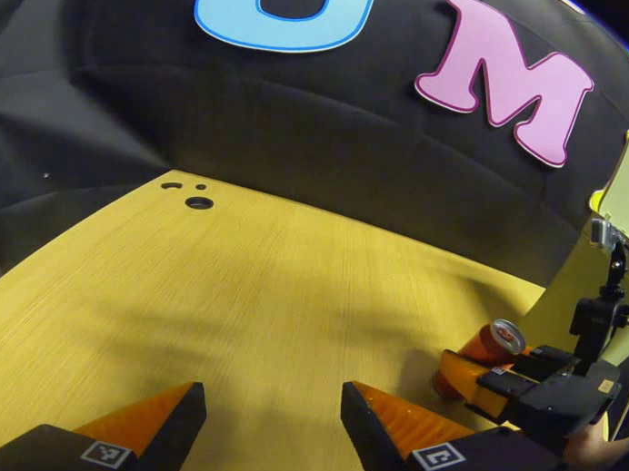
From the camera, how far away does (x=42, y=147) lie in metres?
0.385

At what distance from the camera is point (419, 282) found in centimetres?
51.7

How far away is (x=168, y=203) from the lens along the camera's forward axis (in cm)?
50.4

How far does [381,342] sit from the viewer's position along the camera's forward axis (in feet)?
1.148

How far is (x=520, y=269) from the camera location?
63.3 centimetres

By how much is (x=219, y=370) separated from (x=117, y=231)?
30.5 cm

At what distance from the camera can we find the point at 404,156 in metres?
0.512

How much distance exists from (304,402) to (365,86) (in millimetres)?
517

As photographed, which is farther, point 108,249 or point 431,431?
point 108,249

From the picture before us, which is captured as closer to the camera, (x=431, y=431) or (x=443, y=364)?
(x=431, y=431)

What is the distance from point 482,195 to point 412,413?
1.822 feet

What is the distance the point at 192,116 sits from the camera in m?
0.495

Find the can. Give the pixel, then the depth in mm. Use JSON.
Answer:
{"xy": [494, 343], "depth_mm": 242}

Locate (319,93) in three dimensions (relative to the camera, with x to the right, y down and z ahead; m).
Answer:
(0.017, -0.280, 0.451)

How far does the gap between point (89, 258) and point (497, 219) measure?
0.757 meters

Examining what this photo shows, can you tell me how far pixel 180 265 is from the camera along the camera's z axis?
36.6 centimetres

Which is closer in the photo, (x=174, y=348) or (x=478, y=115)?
(x=174, y=348)

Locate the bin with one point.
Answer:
(566, 289)

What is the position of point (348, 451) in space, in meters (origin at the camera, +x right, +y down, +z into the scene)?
(0.042, 0.225, 0.200)
